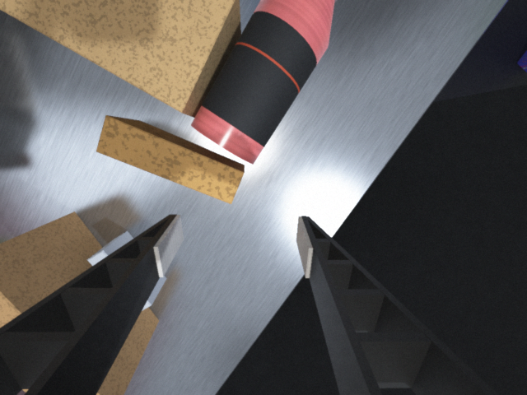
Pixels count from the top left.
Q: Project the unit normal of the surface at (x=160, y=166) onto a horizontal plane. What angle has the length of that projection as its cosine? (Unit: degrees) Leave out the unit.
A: 90
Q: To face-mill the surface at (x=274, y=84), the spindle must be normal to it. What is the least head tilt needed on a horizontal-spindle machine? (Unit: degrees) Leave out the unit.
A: 70
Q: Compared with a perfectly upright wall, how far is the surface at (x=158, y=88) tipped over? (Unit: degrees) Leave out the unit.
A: 90
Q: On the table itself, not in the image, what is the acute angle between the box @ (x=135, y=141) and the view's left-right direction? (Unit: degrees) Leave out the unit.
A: 23
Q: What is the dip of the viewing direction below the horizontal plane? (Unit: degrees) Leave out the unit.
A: 75
